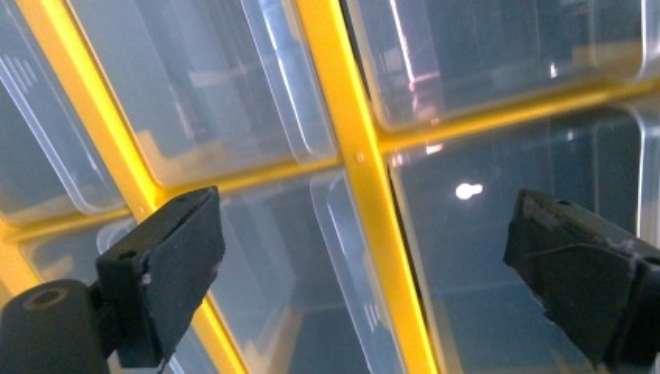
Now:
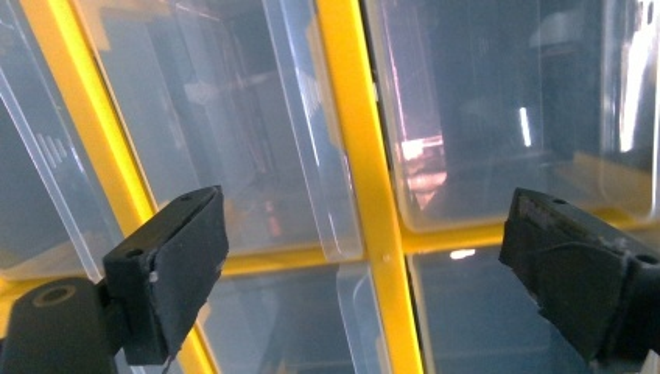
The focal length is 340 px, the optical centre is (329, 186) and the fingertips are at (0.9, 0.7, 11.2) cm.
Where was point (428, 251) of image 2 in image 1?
[407, 148]
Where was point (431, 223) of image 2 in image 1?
[409, 120]
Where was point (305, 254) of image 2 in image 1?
[281, 166]
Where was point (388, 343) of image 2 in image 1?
[374, 262]
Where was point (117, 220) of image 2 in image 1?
[105, 163]
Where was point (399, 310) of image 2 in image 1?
[380, 215]
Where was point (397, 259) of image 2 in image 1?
[373, 158]
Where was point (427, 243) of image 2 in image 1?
[405, 141]
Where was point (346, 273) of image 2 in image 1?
[321, 180]
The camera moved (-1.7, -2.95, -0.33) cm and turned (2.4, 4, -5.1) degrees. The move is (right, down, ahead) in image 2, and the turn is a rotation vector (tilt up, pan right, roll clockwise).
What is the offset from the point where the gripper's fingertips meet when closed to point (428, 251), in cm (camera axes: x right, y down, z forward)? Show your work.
Same point in image 1: (407, 148)
Lens distortion: small
Corrected for the turn = (407, 148) rotated by (-2.4, -4, 5.1) degrees = (385, 169)
Parallax in y = 169 - 251 = -82 px
Pixels from centre = 169 - 186 = -17 px
Depth = (focal length · move down - pixels from centre · move ahead) / parallax = (340 · (-2.95) - (-17) · (-0.33)) / (-82) = (-1003 - 5.61) / (-82) = -1008.61 / (-82) = 12.3 cm
Right of the camera = (x - centre x) · depth / focal length = (428 - 329) · 12.3 / 340 = 3.6 cm
Down from the camera = (y - centre y) · depth / focal length = (251 - 186) · 12.3 / 340 = 2.4 cm
From the fingertips = (right, down, depth) - fingertips = (3.6, 2.4, 12.3) - (0.9, 0.7, 11.2) = (2.7, 1.7, 1.1) cm
Is that point where the fingertips would close? no
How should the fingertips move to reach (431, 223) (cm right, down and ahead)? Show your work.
Same point in image 1: (409, 120)
Lens distortion: small
Corrected for the turn = (409, 120) rotated by (-2.4, -4, 5.1) degrees = (389, 142)
Parallax in y = 142 - 223 = -81 px
Pixels from centre = 142 - 186 = -44 px
Depth = (focal length · move down - pixels from centre · move ahead) / parallax = (340 · (-2.95) - (-44) · (-0.33)) / (-81) = (-1003 - 14.52) / (-81) = -1017.52 / (-81) = 12.6 cm
Right of the camera = (x - centre x) · depth / focal length = (431 - 329) · 12.6 / 340 = 3.8 cm
Down from the camera = (y - centre y) · depth / focal length = (223 - 186) · 12.6 / 340 = 1.4 cm
From the fingertips = (right, down, depth) - fingertips = (3.8, 1.4, 12.6) - (0.9, 0.7, 11.2) = (2.9, 0.7, 1.4) cm
Is that point where the fingertips would close? maybe
